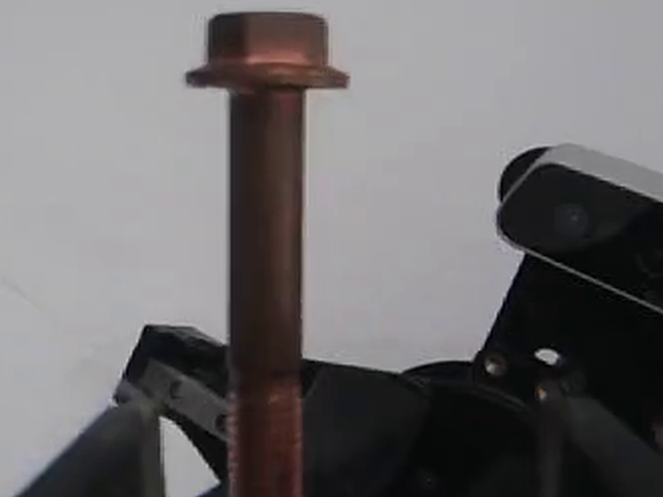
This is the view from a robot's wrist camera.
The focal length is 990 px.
**Question:** Give me the range from the camera to the point at [395, 229]. [cm]
**Answer:** 69.3 cm

**Question:** What's the z-distance of the point at [25, 57] from the camera? [cm]
**Answer:** 65.8 cm

**Question:** How far is the point at [9, 457] from me, looking through this camera? [cm]
**Answer:** 61.1 cm

**Question:** For the point at [155, 391] and the point at [149, 55], whose distance to the camera is larger?
**Answer:** the point at [149, 55]

